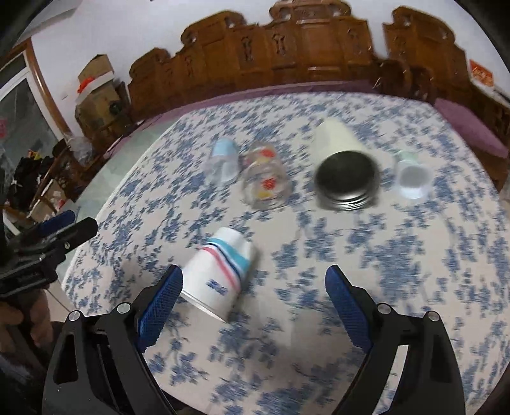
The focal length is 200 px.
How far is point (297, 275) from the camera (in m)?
0.210
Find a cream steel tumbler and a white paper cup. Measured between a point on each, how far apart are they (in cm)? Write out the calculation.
Cream steel tumbler: at (344, 166), depth: about 23.9 cm
White paper cup: at (220, 271), depth: about 17.9 cm
Gap across the image: about 19.5 cm
Depth gap = 23.9 - 17.9 = 6.0 cm
Straight-line distance = sqrt(gap across the image^2 + depth gap^2) = sqrt(19.5^2 + 6.0^2) = 20.4 cm
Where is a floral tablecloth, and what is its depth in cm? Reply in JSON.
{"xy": [398, 255], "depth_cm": 18.4}
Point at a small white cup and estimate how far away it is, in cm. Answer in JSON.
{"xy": [411, 179], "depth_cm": 20.1}
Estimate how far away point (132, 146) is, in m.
0.732
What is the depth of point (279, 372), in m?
0.146
